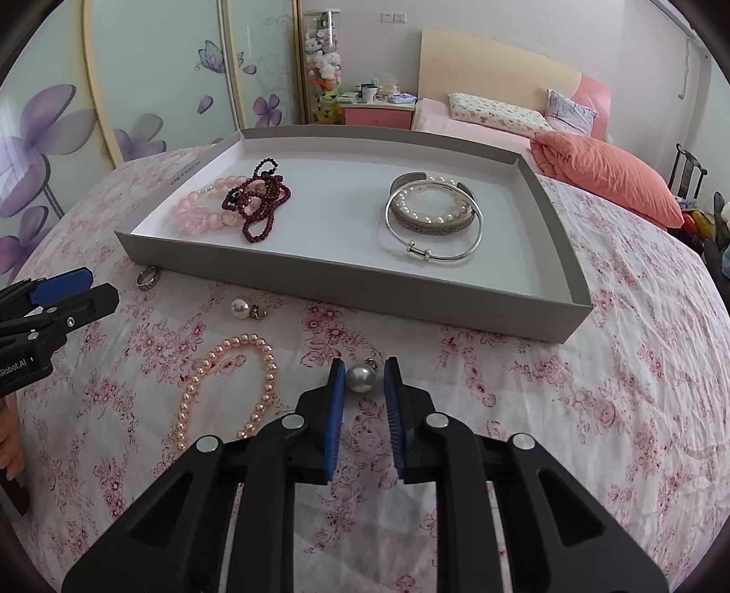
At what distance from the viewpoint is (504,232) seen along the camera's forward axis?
0.653 ft

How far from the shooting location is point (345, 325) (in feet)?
0.487

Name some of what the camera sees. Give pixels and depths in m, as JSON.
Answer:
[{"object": "floral bedspread", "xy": [595, 388], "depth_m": 0.117}, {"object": "pearl earring", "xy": [361, 377], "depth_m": 0.119}, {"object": "grey tray", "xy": [346, 282], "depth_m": 0.135}]

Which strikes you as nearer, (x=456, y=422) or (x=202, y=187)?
(x=456, y=422)

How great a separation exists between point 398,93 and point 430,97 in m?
0.229

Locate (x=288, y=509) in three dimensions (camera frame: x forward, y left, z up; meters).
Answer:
(0.048, 0.017, -0.048)

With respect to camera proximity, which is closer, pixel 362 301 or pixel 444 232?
pixel 362 301

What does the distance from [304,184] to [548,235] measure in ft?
0.688

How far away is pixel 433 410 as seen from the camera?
8.4 cm

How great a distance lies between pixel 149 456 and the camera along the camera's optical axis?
0.310ft

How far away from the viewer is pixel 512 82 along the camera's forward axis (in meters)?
1.339

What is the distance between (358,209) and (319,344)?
0.119 metres

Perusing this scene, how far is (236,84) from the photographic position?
105.9 cm

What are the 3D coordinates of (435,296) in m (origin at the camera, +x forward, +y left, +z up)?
(0.129, -0.032, 0.000)

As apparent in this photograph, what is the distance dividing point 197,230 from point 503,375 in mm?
237

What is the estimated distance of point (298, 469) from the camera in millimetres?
62

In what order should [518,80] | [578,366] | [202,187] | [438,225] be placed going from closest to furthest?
[578,366] < [438,225] < [202,187] < [518,80]

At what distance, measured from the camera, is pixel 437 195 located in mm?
228
